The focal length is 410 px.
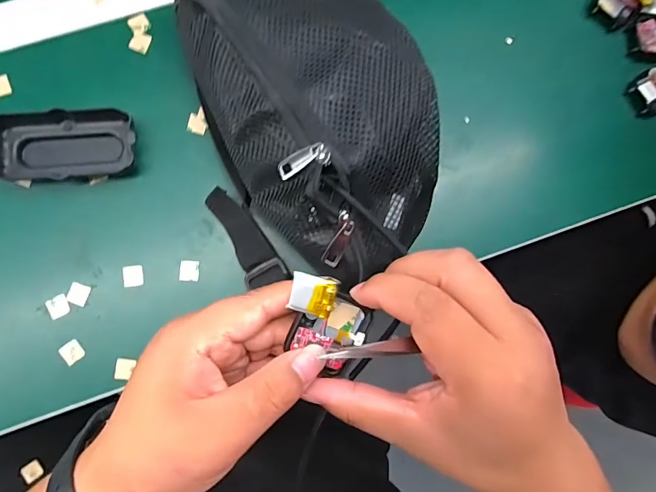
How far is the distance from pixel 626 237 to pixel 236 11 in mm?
576

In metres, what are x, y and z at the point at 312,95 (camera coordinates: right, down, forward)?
(-0.011, -0.098, 0.268)

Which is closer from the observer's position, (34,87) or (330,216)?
(330,216)

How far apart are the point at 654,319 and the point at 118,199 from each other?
48.2 centimetres

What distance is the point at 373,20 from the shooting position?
0.921 ft

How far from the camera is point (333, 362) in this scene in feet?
0.70

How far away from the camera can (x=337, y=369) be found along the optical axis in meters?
0.21

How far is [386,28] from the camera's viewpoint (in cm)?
28.3

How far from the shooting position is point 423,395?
0.20m

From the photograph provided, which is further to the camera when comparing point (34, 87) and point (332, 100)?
point (34, 87)

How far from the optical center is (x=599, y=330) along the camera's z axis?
1.857ft

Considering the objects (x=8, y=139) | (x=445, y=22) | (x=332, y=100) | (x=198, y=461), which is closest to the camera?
(x=198, y=461)

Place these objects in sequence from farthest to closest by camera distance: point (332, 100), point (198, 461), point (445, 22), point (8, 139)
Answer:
point (445, 22)
point (8, 139)
point (332, 100)
point (198, 461)

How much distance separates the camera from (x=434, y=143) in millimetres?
299

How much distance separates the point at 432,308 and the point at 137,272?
0.814ft

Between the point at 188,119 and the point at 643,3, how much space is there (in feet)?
1.37

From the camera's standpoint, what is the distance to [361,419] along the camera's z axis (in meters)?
0.20

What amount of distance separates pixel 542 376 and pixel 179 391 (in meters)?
0.16

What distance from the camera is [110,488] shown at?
17.6 centimetres

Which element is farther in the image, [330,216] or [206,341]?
[330,216]

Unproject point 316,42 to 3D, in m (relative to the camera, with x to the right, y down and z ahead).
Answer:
(-0.008, -0.136, 0.273)

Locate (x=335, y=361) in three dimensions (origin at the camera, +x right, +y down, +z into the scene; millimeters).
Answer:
(3, 60, 214)

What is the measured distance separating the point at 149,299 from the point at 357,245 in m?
0.17
